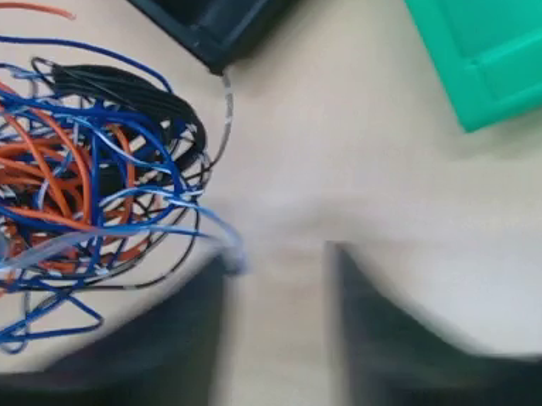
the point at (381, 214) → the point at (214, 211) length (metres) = 0.098
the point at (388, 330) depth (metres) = 0.089
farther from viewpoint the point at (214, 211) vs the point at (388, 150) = point at (214, 211)
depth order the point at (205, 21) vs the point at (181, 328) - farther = point at (205, 21)
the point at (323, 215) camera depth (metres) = 0.280
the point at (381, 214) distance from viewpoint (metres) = 0.264
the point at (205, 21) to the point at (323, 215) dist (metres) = 0.123
